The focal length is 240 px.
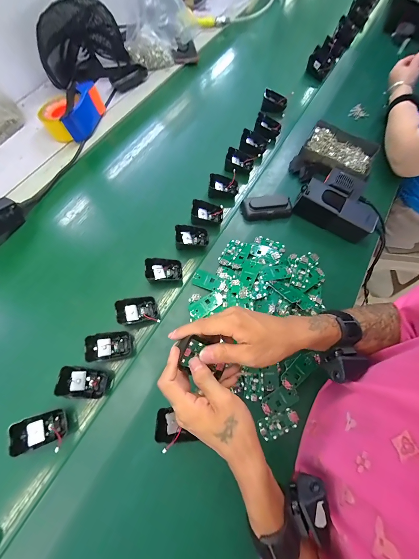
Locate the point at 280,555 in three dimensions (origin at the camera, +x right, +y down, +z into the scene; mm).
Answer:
(70, 274, 234)

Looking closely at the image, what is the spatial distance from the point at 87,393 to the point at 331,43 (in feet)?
3.781

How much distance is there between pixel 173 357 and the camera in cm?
26.9

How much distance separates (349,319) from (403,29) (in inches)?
43.67

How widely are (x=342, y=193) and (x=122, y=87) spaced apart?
663 mm

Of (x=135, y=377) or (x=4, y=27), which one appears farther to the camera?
(x=4, y=27)

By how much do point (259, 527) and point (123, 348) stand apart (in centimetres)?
29.0

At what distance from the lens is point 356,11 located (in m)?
0.858

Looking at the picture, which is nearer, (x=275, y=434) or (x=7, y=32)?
(x=275, y=434)

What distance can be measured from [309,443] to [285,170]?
1.866 ft

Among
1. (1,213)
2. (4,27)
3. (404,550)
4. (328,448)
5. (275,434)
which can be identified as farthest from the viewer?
(4,27)

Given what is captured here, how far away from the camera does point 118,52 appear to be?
71.0 cm

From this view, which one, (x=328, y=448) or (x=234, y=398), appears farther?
(x=328, y=448)

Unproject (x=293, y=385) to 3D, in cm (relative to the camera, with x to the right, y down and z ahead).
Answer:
(13.8, 17.6, 39.2)

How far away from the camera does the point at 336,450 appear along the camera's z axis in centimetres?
28.2

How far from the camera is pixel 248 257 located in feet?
1.552

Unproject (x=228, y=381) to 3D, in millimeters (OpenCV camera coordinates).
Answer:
(24, 132, 304)

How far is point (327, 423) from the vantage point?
0.323 meters

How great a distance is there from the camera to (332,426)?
0.312 metres

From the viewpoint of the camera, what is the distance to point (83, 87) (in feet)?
1.869

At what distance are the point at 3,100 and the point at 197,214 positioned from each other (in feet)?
1.851

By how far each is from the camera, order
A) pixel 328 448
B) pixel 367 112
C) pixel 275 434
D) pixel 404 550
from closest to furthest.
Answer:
1. pixel 404 550
2. pixel 328 448
3. pixel 275 434
4. pixel 367 112

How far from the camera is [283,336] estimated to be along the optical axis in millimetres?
279
